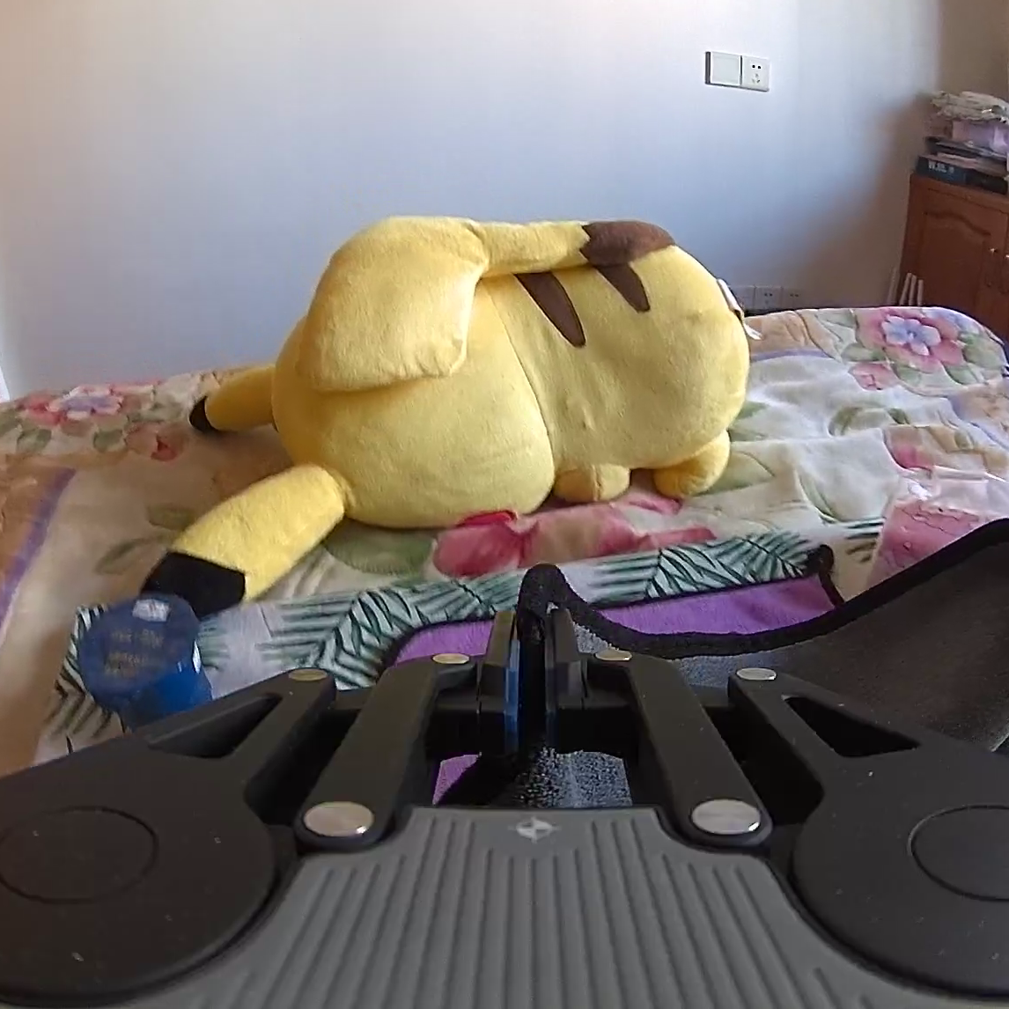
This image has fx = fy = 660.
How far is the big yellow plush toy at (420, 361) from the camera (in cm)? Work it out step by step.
Real size ≈ 22.9 cm
Opposite edges: (386, 220), (460, 520)
Size in the image = √((460 − 386)² + (520 − 220)²) = 309 px
Distance from the camera = focal length × real size ÷ size in the image = 660 × 22.9 ÷ 309 = 48.9 cm
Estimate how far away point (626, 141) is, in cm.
137.7
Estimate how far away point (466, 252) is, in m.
0.453
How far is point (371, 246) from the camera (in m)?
0.434
